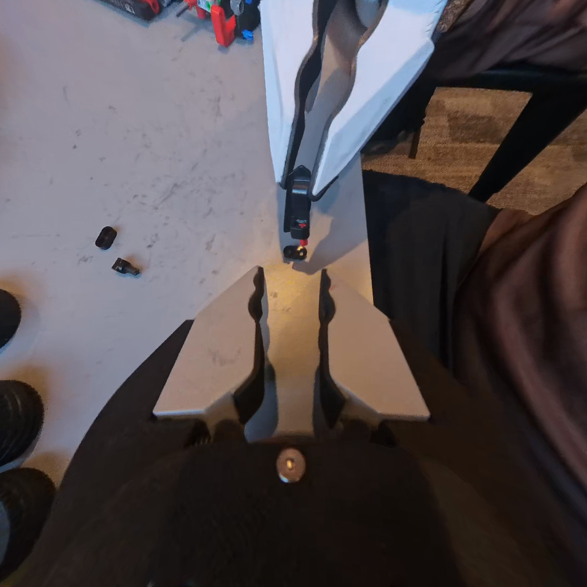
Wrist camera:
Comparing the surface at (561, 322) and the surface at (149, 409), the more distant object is the surface at (561, 322).
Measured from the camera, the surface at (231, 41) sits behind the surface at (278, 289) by 2.1 inches.
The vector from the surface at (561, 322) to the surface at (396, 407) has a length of 6.8 inches.
